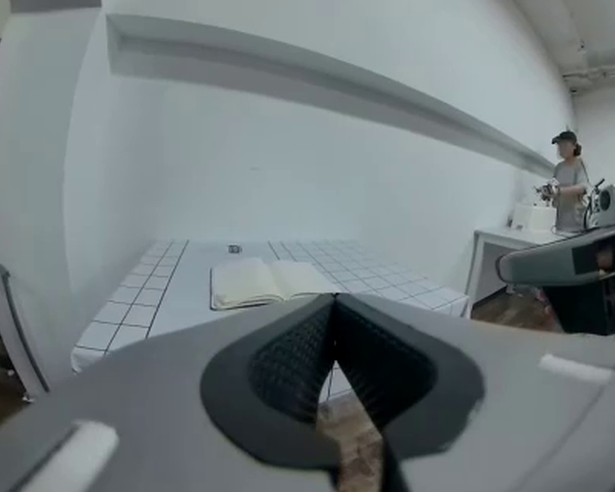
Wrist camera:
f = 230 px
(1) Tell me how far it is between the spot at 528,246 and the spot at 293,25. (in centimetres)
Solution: 171
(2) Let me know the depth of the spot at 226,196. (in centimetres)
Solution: 81
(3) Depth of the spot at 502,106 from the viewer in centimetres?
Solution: 104
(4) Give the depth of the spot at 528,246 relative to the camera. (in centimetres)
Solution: 108
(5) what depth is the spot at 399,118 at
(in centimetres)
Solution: 94
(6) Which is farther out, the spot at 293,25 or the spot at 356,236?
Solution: spot at 356,236
